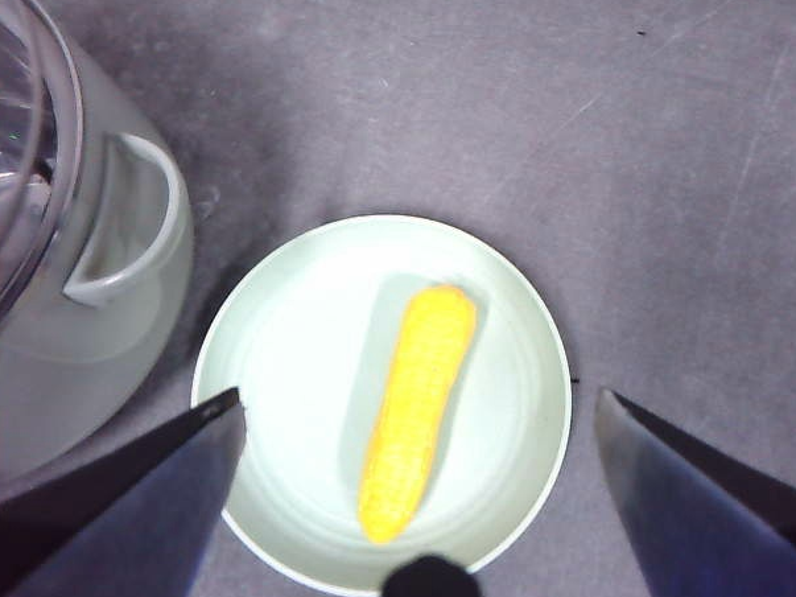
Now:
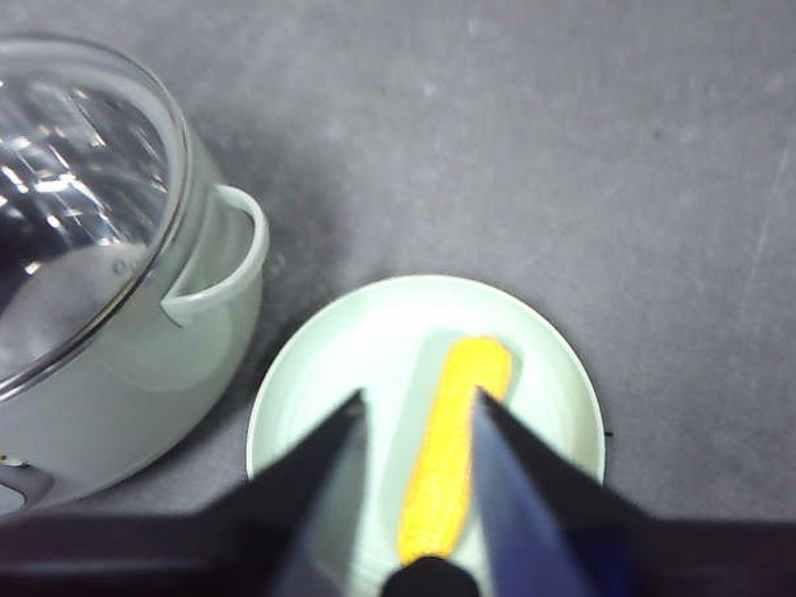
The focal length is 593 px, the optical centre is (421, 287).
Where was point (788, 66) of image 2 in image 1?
out of view
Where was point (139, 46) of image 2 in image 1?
out of view
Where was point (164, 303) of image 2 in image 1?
[67, 290]
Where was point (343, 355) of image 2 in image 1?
[293, 306]
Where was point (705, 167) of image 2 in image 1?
[692, 72]
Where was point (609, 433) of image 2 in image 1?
[576, 380]
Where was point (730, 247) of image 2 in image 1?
[713, 169]
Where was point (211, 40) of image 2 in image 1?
out of view
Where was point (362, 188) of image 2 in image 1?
[304, 101]
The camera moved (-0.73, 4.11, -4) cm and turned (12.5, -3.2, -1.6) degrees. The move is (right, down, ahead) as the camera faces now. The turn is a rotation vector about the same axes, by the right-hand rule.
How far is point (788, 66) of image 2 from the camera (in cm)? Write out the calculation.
In image 1: out of view, so can't triangulate
Depth ~ 49.9 cm
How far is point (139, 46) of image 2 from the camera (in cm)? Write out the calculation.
In image 1: out of view, so can't triangulate
Depth ~ 56.3 cm
